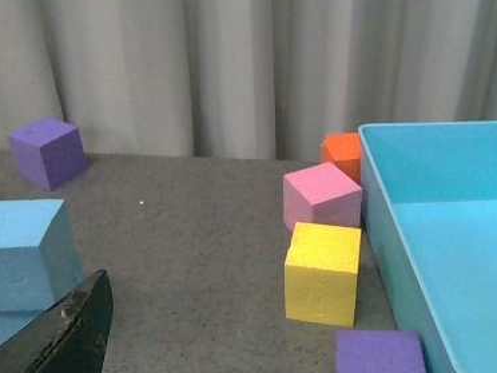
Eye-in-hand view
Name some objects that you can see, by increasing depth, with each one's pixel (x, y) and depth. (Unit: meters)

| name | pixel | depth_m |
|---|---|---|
| yellow cube | [322, 261] | 0.438 |
| pink cube | [321, 193] | 0.526 |
| orange cube | [342, 150] | 0.608 |
| purple cube | [48, 153] | 0.636 |

